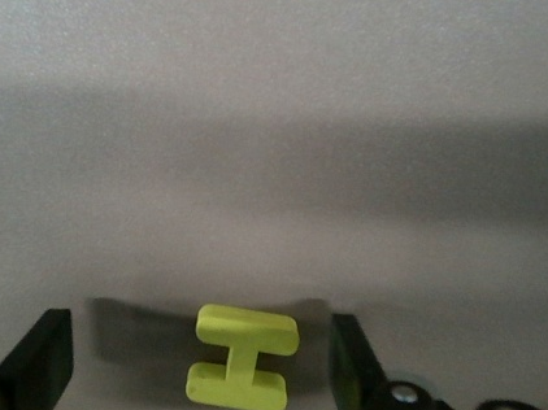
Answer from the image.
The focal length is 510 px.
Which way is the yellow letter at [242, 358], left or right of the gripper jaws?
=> Right, I think.
